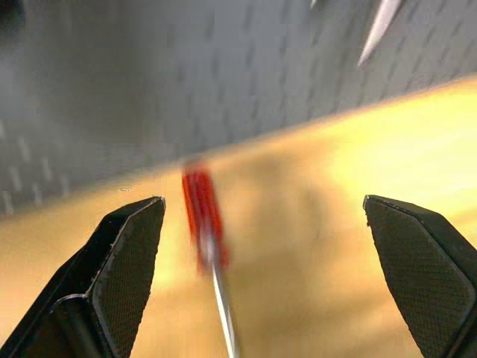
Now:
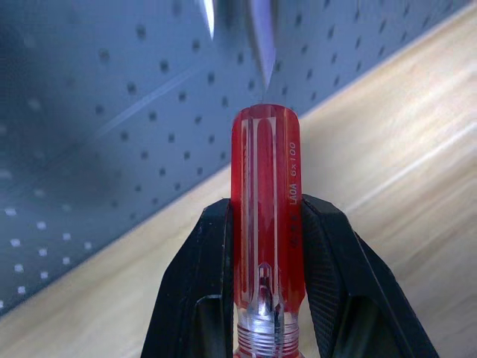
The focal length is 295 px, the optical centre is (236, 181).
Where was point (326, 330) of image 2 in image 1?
on the gripper
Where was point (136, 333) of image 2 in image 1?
hidden
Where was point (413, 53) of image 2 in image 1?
[452, 93]
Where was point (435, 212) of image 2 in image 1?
hidden
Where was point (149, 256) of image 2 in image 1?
hidden
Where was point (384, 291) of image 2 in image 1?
on the gripper
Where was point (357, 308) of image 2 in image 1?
on the gripper
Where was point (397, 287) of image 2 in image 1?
on the gripper
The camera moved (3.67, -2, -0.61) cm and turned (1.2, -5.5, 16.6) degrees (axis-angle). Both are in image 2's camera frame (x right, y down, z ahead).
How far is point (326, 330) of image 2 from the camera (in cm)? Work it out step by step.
In image 1: it moves with the camera, so can't triangulate
Depth ~ 7.0 cm
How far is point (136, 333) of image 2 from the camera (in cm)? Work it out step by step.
In image 1: hidden, so can't triangulate
Depth ~ 21.9 cm
